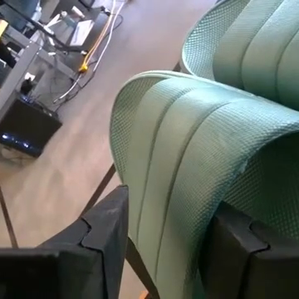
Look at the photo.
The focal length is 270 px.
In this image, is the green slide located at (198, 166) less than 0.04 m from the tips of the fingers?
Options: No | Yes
Yes

